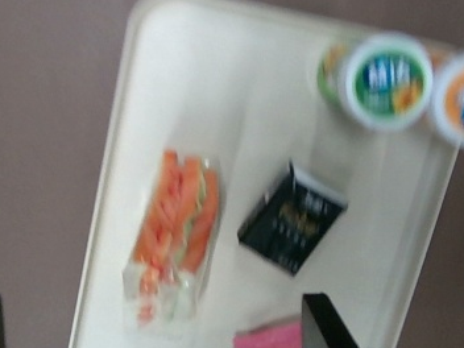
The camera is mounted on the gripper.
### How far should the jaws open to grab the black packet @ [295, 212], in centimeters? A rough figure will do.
Around 5 cm

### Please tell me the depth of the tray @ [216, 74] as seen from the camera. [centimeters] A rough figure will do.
Around 39 cm

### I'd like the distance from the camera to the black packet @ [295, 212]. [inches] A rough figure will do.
Around 15 in

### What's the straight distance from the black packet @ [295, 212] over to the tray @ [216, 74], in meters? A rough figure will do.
Around 0.12 m

